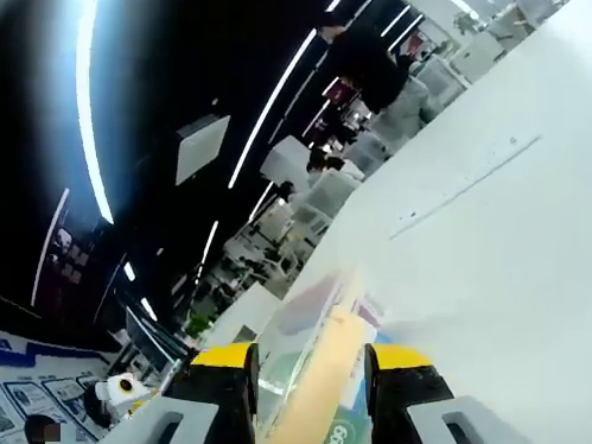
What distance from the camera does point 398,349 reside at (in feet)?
0.30

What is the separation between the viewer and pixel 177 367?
626mm

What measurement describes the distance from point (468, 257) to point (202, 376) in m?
0.25

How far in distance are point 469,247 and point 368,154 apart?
102.66 inches

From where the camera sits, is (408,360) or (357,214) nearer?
(408,360)

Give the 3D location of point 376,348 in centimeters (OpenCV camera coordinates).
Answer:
(3.5, 5.5, 9.5)

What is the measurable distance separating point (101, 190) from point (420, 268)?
2.77m

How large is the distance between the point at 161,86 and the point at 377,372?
2928 mm

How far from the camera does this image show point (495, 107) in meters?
0.34

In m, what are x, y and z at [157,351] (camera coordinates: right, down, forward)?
(-0.480, 0.432, 0.675)

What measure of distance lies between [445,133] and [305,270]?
0.59m

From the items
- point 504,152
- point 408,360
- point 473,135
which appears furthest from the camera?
point 473,135

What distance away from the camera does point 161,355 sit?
0.66 metres

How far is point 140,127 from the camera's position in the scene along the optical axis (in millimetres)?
2272

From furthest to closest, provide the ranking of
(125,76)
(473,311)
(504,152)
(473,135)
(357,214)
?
(125,76)
(357,214)
(473,135)
(504,152)
(473,311)

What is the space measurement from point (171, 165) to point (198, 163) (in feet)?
1.52

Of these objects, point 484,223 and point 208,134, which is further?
point 208,134

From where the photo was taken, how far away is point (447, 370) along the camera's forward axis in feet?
0.45

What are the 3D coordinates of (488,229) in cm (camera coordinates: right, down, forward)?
(19.6, 0.6, 20.3)

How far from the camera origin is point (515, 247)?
6.04 inches

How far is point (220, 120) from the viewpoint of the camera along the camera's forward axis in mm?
3165

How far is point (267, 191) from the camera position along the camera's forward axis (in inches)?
198.56

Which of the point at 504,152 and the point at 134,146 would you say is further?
the point at 134,146
